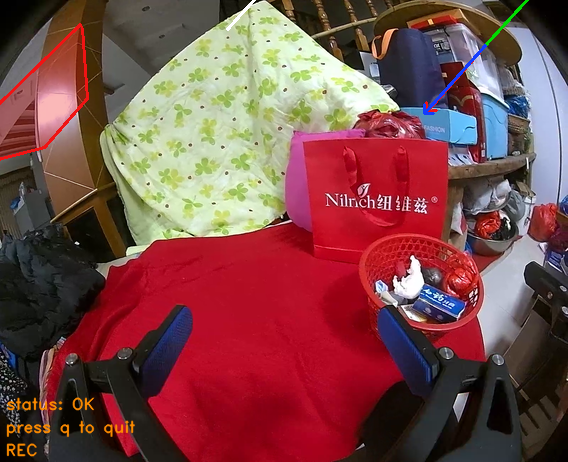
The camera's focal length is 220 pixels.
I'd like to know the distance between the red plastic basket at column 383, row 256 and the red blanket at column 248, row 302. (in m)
0.340 meters.
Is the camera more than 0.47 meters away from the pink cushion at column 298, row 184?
Yes.
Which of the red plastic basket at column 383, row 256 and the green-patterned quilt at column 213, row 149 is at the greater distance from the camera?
The green-patterned quilt.
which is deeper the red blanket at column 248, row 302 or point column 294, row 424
The red blanket at column 248, row 302.
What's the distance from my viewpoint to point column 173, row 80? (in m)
0.839 meters.
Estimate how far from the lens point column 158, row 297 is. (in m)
0.633 meters.
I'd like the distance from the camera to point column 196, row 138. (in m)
0.985 meters.
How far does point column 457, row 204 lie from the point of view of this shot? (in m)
0.682 meters.
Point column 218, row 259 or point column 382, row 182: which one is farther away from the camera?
Point column 218, row 259.
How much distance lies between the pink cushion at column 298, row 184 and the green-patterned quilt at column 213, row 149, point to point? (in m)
0.578 meters.
